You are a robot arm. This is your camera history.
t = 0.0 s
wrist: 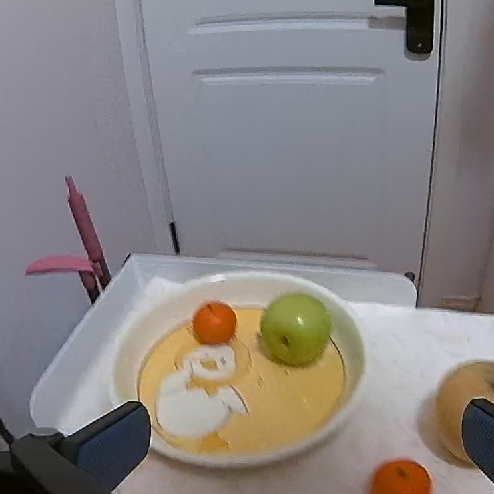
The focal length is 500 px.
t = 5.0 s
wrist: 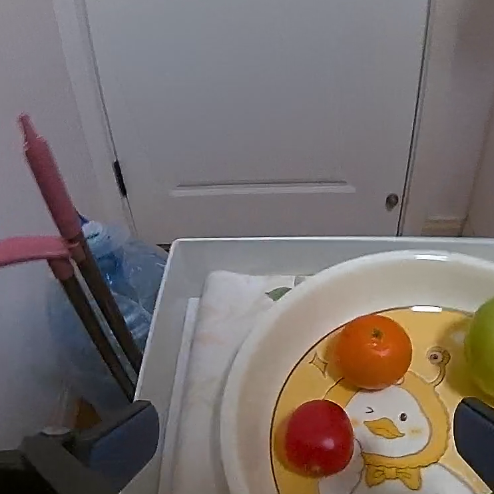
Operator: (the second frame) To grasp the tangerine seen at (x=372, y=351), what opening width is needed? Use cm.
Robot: 3.9
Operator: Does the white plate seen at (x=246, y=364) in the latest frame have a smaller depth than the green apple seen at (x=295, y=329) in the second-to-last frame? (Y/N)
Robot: Y.
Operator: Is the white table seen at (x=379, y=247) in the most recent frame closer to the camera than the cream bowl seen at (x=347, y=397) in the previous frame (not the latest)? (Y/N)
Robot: Y.
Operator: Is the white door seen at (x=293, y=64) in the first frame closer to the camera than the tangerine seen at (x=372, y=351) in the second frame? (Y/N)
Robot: N.
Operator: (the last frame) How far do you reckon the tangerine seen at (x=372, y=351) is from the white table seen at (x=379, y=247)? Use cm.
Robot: 6.9
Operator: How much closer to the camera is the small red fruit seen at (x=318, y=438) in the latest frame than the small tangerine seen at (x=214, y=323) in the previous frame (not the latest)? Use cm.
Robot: 20.0
